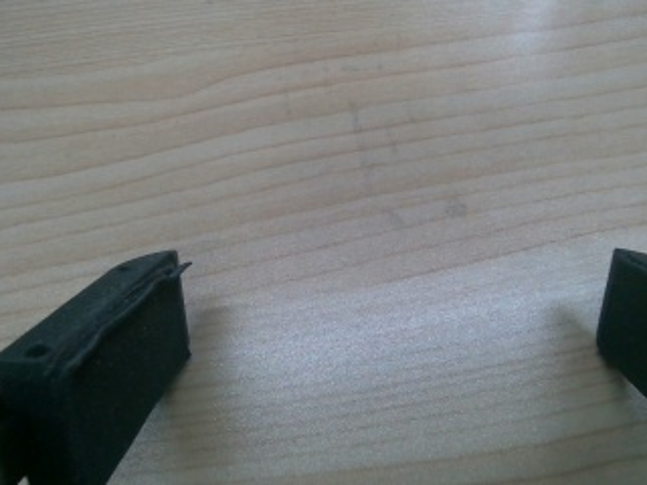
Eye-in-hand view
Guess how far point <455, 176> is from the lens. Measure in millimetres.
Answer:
123 millimetres
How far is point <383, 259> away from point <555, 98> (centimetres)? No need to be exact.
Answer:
8 centimetres
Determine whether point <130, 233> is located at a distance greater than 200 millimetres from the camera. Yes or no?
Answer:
no
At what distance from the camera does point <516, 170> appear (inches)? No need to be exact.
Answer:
5 inches
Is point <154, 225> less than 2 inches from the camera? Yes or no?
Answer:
no
